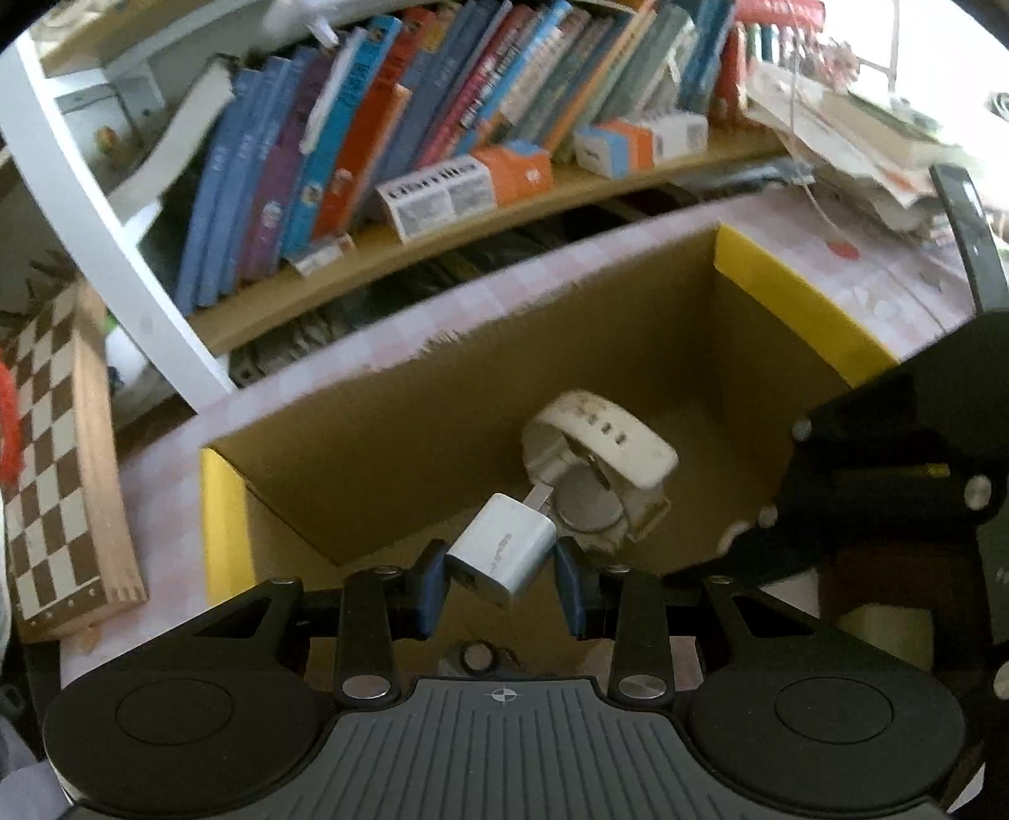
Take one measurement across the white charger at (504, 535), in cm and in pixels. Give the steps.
True span: about 2.7 cm
Edge pixels: (477, 514), (542, 564)
Apparent span = sqrt((542 - 477)^2 + (564 - 514)^2) = 82 px
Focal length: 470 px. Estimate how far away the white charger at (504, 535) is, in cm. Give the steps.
Depth = focal length * true span / apparent span = 470 * 2.7 / 82 = 15.5 cm
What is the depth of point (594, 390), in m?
0.219
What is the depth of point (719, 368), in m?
0.230
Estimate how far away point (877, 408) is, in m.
0.093
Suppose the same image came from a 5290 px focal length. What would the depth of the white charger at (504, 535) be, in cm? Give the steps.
Depth = focal length * true span / apparent span = 5290 * 2.7 / 82 = 174.2 cm
